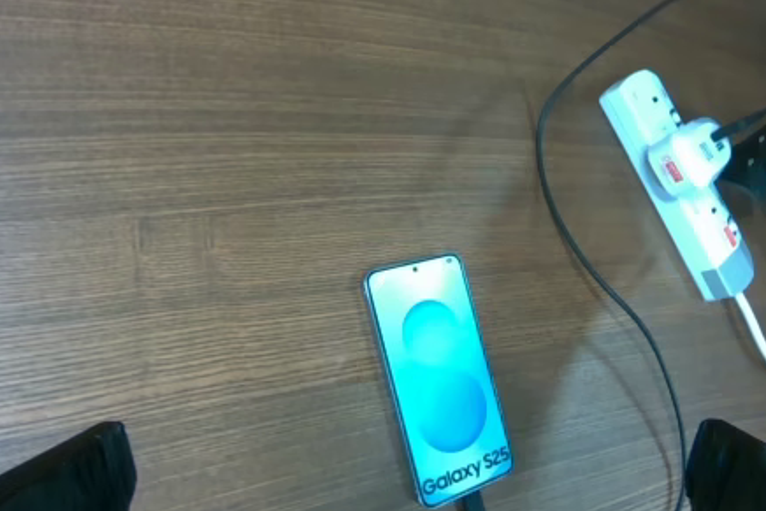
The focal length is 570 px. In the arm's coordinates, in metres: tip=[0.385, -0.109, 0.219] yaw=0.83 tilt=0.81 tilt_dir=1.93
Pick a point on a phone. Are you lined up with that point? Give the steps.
Phone: at (419, 292)
Where the gripper would land, going straight down: (216, 411)
Gap right in the image: about 0.115 m
Gap up in the image: about 0.073 m
Image right, in the arm's axes = (cos(yaw), sin(yaw)) = (cos(0.83), sin(0.83)) = (0.675, 0.738)
Image up, in the arm's axes = (-sin(yaw), cos(yaw)) = (-0.738, 0.675)
Move = gap right * image right + gap up * image up = 0.115 * (0.675, 0.738) + 0.073 * (-0.738, 0.675) = (0.024, 0.134) m
Target = tip + move = (0.385, -0.109) + (0.024, 0.134) = (0.409, 0.025) m
Length of the move = sqrt(0.024^2 + 0.134^2) = 0.136 m
Lined up (within 0.02 m)? 0.136 >= 0.02, so no
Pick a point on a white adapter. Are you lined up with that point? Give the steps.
White adapter: at (677, 155)
Where the gripper would land, going straight down: (216, 411)
Gap right in the image: about 0.317 m
Gap up in the image: about 0.191 m
Image right, in the arm's axes = (cos(yaw), sin(yaw)) = (cos(0.83), sin(0.83)) = (0.675, 0.738)
Image up, in the arm's axes = (-sin(yaw), cos(yaw)) = (-0.738, 0.675)
Move = gap right * image right + gap up * image up = 0.317 * (0.675, 0.738) + 0.191 * (-0.738, 0.675) = (0.073, 0.363) m
Target = tip + move = (0.385, -0.109) + (0.073, 0.363) = (0.458, 0.254) m
Length of the move = sqrt(0.073^2 + 0.363^2) = 0.370 m
Lined up (within 0.02 m)? 0.370 >= 0.02, so no
